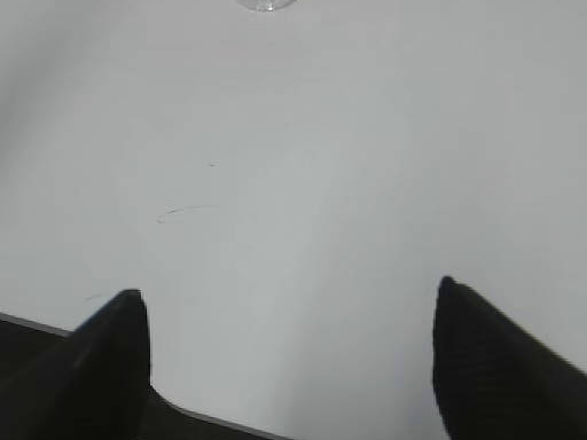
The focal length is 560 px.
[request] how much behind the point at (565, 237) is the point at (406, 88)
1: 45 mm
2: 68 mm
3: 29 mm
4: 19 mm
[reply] 2
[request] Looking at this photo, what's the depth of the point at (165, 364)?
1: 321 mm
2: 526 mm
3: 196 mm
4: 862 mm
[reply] 1
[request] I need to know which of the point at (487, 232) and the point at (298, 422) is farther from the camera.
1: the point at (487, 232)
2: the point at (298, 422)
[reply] 1
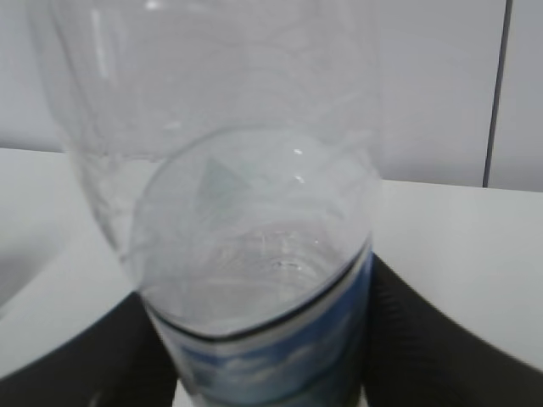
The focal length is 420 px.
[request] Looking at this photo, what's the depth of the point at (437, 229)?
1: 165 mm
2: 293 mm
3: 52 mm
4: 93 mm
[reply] 2
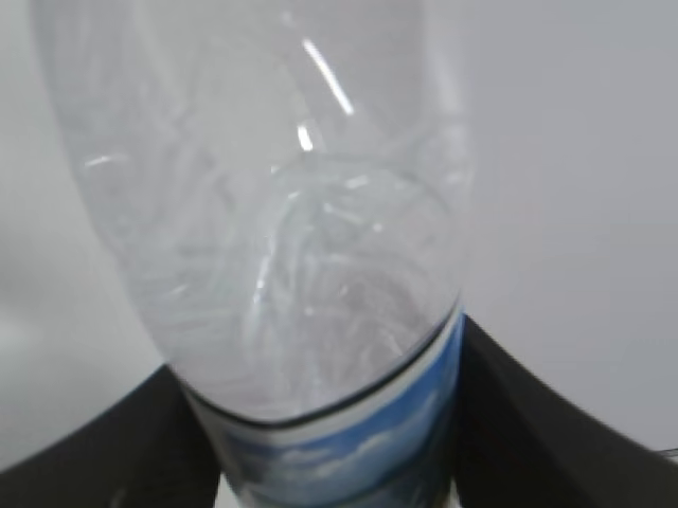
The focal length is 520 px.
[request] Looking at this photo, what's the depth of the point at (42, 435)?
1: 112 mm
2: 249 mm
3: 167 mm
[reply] 3
